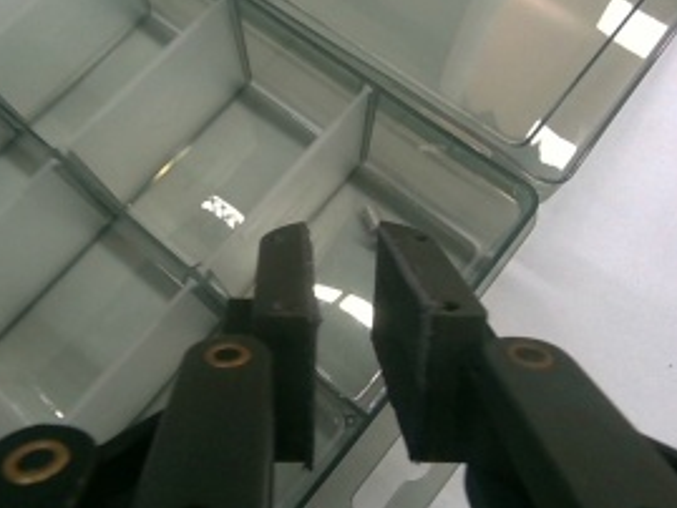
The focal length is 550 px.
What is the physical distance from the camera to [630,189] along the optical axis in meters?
0.176

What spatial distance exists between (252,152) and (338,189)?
3.1 centimetres

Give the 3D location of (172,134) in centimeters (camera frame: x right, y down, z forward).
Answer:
(-5.1, -3.7, 16.4)

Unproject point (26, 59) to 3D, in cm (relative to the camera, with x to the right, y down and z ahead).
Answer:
(-9.7, -6.1, 16.1)

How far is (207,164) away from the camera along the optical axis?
0.570 feet

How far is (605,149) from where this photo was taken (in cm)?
18.0

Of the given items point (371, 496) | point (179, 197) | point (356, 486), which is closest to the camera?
point (356, 486)

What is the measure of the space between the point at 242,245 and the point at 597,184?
11.4 cm

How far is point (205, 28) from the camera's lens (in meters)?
0.146

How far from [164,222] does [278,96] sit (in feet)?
0.185

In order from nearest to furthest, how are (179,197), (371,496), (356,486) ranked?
(356,486) → (371,496) → (179,197)

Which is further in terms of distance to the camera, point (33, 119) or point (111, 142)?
point (33, 119)

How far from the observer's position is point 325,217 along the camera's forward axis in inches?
6.64

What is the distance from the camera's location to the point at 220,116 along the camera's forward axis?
179mm

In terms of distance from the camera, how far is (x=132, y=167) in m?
0.157

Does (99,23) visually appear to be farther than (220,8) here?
Yes

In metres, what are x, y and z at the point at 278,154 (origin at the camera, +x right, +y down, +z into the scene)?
(-0.020, -0.032, 0.175)

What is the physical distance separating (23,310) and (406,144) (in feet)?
0.421

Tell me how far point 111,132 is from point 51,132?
0.054 meters

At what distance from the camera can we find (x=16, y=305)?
0.153 metres

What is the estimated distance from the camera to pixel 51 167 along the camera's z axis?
12.9 centimetres

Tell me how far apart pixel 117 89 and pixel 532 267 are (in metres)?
0.148

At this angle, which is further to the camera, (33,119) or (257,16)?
(33,119)
